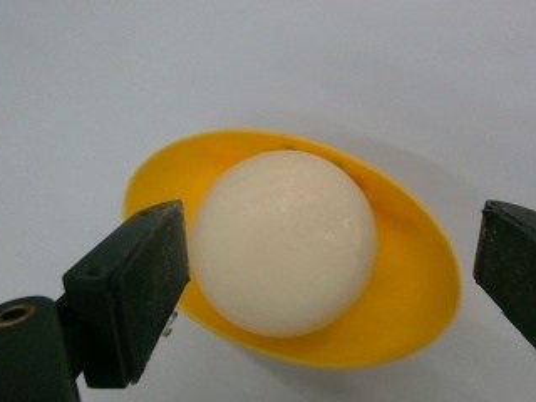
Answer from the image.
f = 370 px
How much is the width of the white ball? 6.5 centimetres
how far between the yellow bowl at column 401, row 314 and the white ball at column 282, row 238 5.1 centimetres
